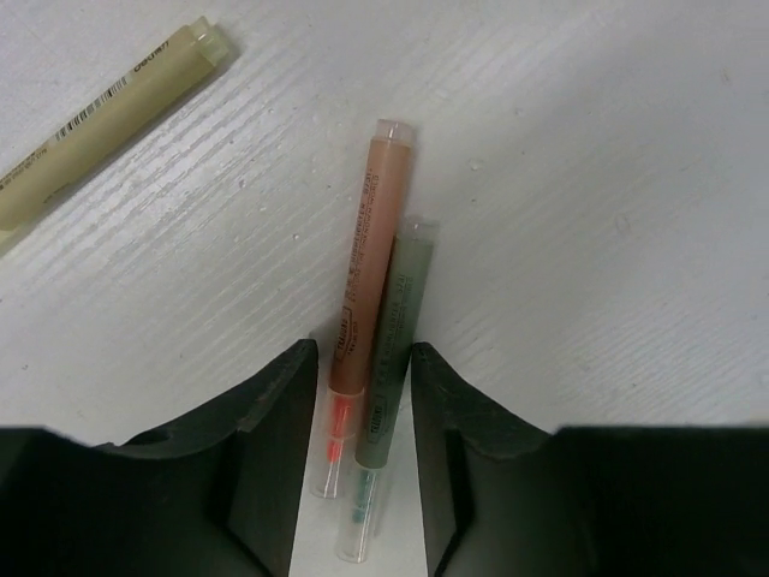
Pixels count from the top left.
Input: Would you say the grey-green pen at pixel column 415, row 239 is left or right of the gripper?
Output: right
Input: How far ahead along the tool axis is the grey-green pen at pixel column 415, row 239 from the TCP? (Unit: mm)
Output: about 19 mm
